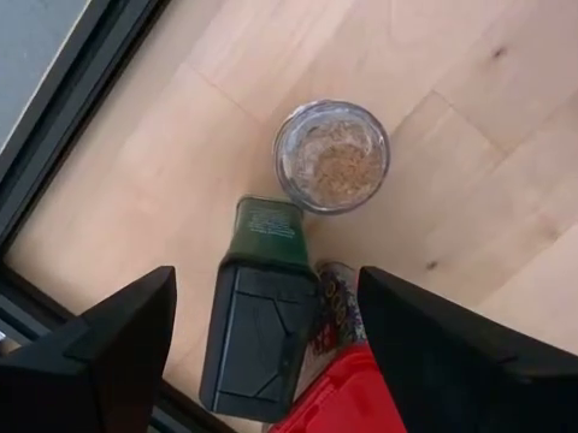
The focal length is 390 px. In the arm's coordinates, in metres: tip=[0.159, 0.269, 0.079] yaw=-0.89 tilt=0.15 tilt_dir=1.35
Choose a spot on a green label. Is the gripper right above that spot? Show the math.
Green label: pixel (270, 233)
Going straight down, the gripper lands at: (269, 283)
Gap right in the picture ≈ 0.000 m
Gap up in the picture ≈ 0.008 m
Picture right, in the arm's axes = (cos(yaw), sin(yaw)) = (cos(-0.89), sin(-0.89)) = (0.629, -0.777)
Picture up, in the arm's axes = (-sin(yaw), cos(yaw)) = (0.777, 0.629)
Move = gap right * picture right + gap up * picture up = 0.000 * (0.629, -0.777) + 0.008 * (0.777, 0.629) = (0.006, 0.005) m
New position = tip + move = (0.159, 0.269) + (0.006, 0.005) = (0.165, 0.274) m
Length of the move = sqrt(0.006^2 + 0.005^2) = 0.008 m
Lined up (within 0.02 m)? 0.008 < 0.02, so yes
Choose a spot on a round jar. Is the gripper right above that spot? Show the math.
Round jar: pixel (331, 153)
Going straight down, the gripper lands at: (269, 283)
Gap right in the picture ≈ 0.019 m
Gap up in the picture ≈ 0.036 m
Picture right, in the arm's axes = (cos(yaw), sin(yaw)) = (cos(-0.89), sin(-0.89)) = (0.629, -0.777)
Picture up, in the arm's axes = (-sin(yaw), cos(yaw)) = (0.777, 0.629)
Move = gap right * picture right + gap up * picture up = 0.019 * (0.629, -0.777) + 0.036 * (0.777, 0.629) = (0.040, 0.008) m
New position = tip + move = (0.159, 0.269) + (0.040, 0.008) = (0.199, 0.277) m
Length of the move = sqrt(0.040^2 + 0.008^2) = 0.041 m
Lined up (within 0.02 m)? 0.041 >= 0.02, so no
